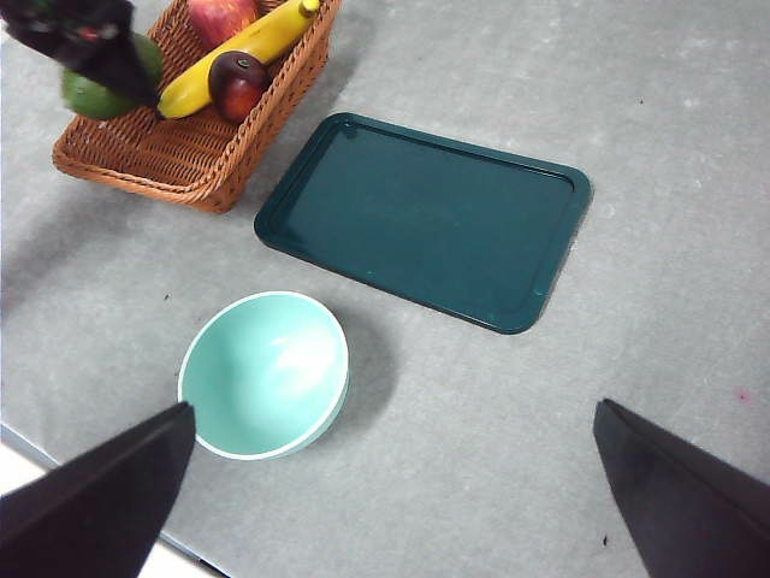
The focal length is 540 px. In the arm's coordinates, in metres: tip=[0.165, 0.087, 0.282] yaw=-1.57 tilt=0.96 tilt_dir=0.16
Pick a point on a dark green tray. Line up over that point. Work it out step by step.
Dark green tray: at (458, 228)
Spot straight below the gripper: (485, 559)
Error right in the image ≈ 0.000 m
Error up in the image ≈ 0.250 m
Image right, in the arm's axes = (cos(yaw), sin(yaw)) = (cos(-1.57), sin(-1.57)) = (0.001, -1.000)
Image up, in the arm's axes = (-sin(yaw), cos(yaw)) = (1.000, 0.001)
Move = error right × image right + error up × image up = 0.000 × (0.001, -1.000) + 0.250 × (1.000, 0.001) = (0.250, 0.000) m
New position = tip + move = (0.165, 0.087) + (0.250, 0.000) = (0.415, 0.087) m
Length of the move = √(0.250² + 0.000²) = 0.250 m
Lined up to begin with (within 0.02 m)? 0.250 ≥ 0.02, so no
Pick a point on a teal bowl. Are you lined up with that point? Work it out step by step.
Teal bowl: at (262, 376)
Spot straight below the gripper: (485, 559)
Error right in the image ≈ -0.160 m
Error up in the image ≈ 0.128 m
Image right, in the arm's axes = (cos(yaw), sin(yaw)) = (cos(-1.57), sin(-1.57)) = (0.001, -1.000)
Image up, in the arm's axes = (-sin(yaw), cos(yaw)) = (1.000, 0.001)
Move = error right × image right + error up × image up = -0.160 × (0.001, -1.000) + 0.128 × (1.000, 0.001) = (0.128, 0.160) m
New position = tip + move = (0.165, 0.087) + (0.128, 0.160) = (0.293, 0.247) m
Length of the move = √(0.128² + 0.160²) = 0.205 m
Lined up (within 0.02 m)? 0.205 ≥ 0.02, so no
